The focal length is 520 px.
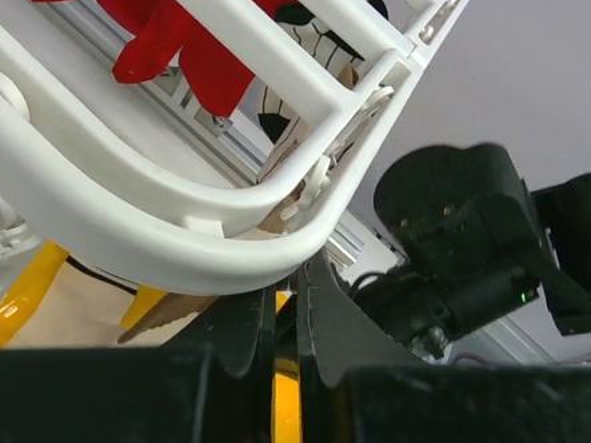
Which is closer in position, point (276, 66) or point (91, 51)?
point (276, 66)

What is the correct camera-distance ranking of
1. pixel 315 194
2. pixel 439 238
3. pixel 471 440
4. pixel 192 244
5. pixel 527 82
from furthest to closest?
pixel 527 82
pixel 439 238
pixel 315 194
pixel 192 244
pixel 471 440

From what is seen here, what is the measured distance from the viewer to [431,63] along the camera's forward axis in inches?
25.42

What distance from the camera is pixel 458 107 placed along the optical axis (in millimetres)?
664

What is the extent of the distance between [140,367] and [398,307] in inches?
11.32

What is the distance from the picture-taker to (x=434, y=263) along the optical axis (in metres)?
0.276

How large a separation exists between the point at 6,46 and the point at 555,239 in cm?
29.6

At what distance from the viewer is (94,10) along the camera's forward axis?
649 millimetres

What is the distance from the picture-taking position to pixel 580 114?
602mm

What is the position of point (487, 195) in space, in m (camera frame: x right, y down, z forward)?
(0.092, -0.013, 0.249)

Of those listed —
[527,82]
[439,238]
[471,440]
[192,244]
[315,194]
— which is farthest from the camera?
[527,82]

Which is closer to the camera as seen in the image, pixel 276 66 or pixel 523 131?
pixel 276 66

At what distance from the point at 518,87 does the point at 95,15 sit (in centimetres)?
53.5

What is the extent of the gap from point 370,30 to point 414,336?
17.8 cm

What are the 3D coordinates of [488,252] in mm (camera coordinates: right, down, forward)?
(101, 16, 274)

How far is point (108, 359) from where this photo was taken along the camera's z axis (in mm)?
34

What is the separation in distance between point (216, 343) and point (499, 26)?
0.610m

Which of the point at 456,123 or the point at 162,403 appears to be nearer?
the point at 162,403

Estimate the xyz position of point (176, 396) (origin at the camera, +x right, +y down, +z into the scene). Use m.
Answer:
(-0.008, 0.011, 0.034)

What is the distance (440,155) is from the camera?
0.274 m

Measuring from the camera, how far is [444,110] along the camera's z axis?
26.57 inches

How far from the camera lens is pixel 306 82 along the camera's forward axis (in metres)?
0.167

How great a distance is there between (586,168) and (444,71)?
0.209 metres
